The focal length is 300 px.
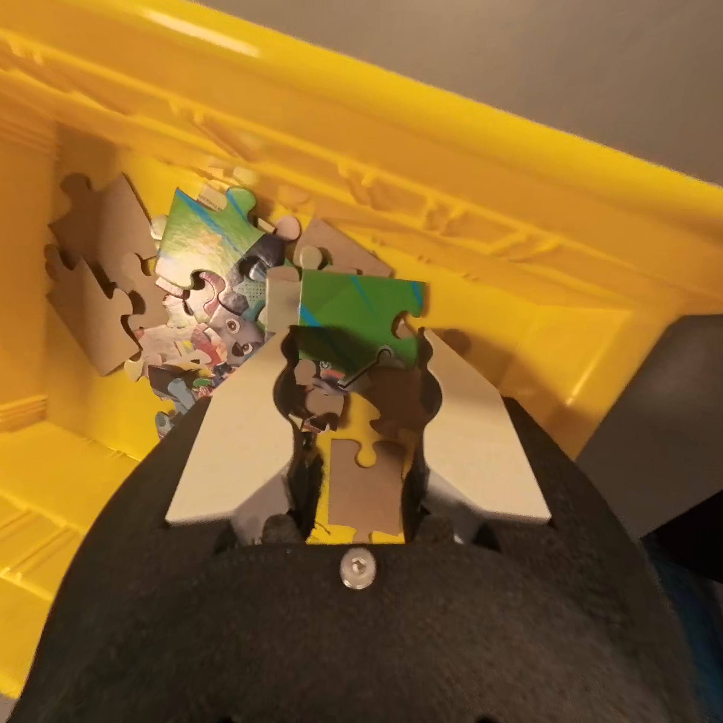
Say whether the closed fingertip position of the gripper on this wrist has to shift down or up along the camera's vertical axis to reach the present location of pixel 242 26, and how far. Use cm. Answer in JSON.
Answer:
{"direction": "up", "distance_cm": 3.9}

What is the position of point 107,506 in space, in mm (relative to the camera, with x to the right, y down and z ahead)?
(-53, 30, 63)

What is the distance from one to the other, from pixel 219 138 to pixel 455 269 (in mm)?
101

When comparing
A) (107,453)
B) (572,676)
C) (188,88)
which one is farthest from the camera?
(107,453)

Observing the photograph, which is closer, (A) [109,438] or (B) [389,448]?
(B) [389,448]

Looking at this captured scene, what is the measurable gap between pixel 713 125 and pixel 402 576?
0.196 m

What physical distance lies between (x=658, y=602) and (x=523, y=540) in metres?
0.020

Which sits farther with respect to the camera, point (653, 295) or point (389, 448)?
point (389, 448)

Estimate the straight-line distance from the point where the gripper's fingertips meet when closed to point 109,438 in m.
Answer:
0.189

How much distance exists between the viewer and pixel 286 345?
4.75 inches

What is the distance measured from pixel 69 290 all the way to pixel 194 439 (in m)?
0.173

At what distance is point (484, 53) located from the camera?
0.409 ft

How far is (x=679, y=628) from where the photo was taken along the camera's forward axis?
0.832 m

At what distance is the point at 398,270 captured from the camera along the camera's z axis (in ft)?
0.491

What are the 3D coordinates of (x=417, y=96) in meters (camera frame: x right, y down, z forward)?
(0.009, -0.041, 0.047)

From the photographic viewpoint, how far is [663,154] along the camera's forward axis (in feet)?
0.406

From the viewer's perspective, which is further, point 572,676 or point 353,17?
point 353,17

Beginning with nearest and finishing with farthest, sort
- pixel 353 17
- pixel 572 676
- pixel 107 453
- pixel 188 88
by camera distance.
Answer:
pixel 572 676, pixel 188 88, pixel 353 17, pixel 107 453

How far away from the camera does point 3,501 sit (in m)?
0.160

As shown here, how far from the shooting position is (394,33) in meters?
0.128

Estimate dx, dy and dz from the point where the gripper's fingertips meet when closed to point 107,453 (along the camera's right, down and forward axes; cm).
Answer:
(-17.0, 7.7, 5.1)

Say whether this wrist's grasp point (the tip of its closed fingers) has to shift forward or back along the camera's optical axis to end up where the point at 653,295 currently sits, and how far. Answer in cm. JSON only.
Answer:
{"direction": "back", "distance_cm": 7.2}

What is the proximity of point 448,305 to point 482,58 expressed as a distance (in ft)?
0.331

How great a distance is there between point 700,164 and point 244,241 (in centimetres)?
19.7

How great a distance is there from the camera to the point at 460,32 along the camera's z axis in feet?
0.408

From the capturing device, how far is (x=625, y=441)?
15.4cm

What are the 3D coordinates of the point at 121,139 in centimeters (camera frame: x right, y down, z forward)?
(-10.9, -10.1, 13.8)
